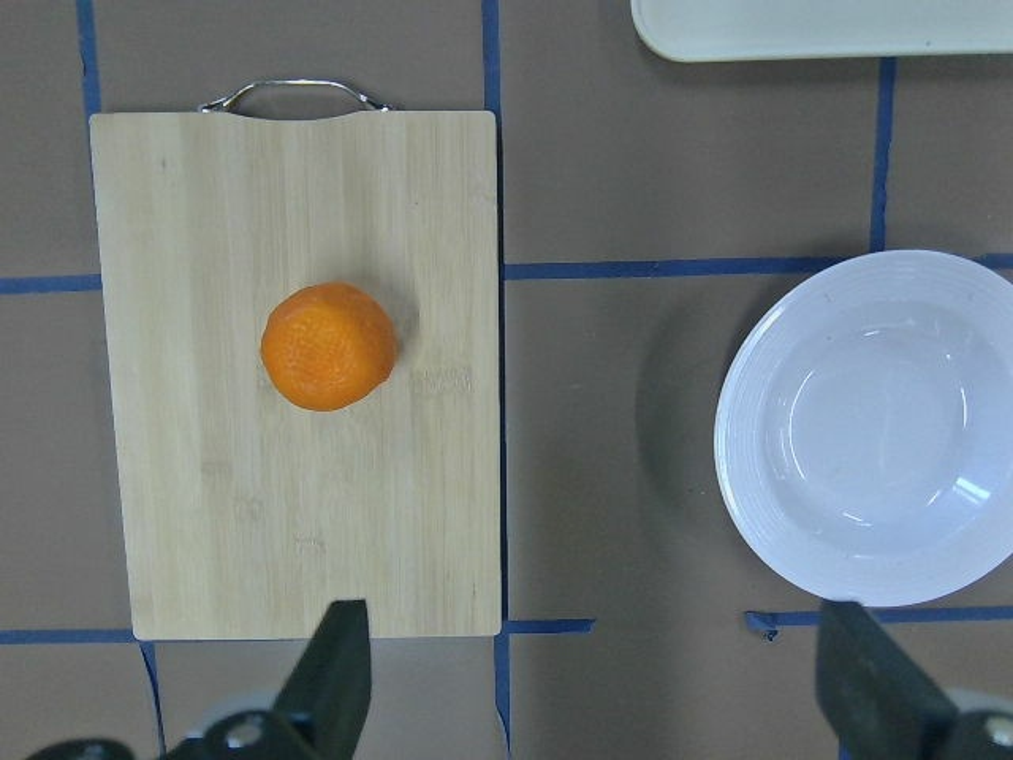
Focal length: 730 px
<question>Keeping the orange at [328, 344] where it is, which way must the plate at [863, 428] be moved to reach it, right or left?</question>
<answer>left</answer>
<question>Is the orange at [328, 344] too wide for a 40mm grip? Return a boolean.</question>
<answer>true</answer>
